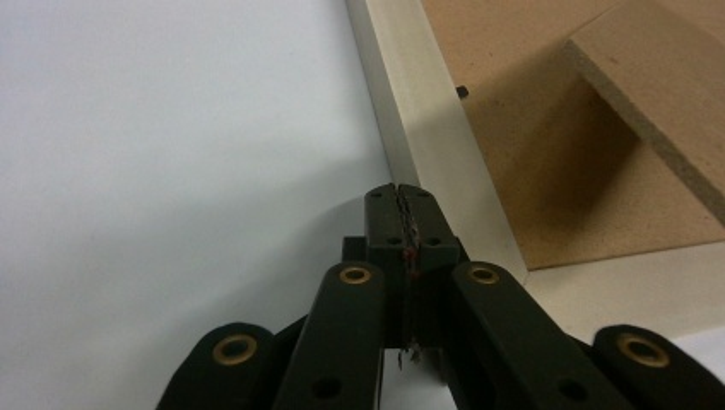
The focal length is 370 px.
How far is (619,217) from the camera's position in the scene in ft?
0.50

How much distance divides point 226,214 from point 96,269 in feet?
0.15

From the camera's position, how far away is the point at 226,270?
13.2 cm

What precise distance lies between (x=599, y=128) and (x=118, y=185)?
0.21m

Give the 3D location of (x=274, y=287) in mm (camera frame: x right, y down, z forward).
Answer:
(-31, 30, 131)

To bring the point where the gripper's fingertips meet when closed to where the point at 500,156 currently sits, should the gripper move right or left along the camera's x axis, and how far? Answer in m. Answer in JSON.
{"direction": "right", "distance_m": 0.051}

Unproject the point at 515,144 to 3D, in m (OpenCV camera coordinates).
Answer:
(0.070, -0.027, 0.167)

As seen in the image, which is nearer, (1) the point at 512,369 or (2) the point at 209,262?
(1) the point at 512,369

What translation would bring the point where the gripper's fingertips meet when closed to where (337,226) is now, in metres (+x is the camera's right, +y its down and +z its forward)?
(-0.020, 0.002, 0.032)

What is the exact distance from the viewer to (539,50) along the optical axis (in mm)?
196

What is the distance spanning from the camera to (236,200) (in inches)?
5.64

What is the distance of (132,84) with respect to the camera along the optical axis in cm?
15.9

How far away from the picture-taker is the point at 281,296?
0.13m

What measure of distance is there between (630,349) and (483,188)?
0.08 m

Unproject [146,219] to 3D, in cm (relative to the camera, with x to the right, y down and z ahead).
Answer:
(-7.9, 0.6, 13.6)

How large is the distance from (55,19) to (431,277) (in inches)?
8.07

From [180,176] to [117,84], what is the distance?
2.18 inches

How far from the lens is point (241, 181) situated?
14.7 cm

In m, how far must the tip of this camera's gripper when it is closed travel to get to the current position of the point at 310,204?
0.05

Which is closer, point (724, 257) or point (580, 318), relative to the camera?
point (580, 318)

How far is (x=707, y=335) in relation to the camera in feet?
0.39

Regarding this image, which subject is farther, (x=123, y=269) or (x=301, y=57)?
(x=301, y=57)

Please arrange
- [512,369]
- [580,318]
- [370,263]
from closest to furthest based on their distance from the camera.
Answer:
[512,369] < [370,263] < [580,318]

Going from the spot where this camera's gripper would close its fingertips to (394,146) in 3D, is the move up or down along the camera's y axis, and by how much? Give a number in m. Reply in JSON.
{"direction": "up", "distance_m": 0.030}

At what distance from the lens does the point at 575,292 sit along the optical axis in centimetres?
12.2

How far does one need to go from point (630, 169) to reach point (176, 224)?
19.4 cm

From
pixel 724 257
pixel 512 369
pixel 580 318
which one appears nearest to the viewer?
pixel 512 369
